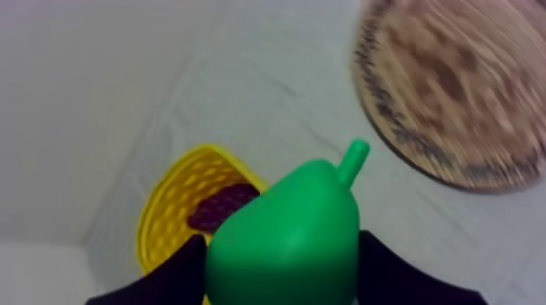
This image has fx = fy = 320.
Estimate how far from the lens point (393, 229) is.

33.6 cm.

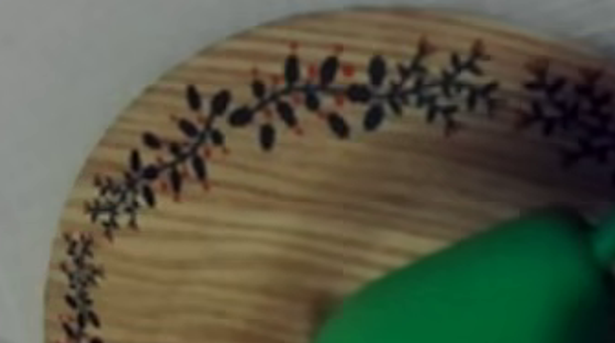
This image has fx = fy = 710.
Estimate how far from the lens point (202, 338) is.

24.7 cm.

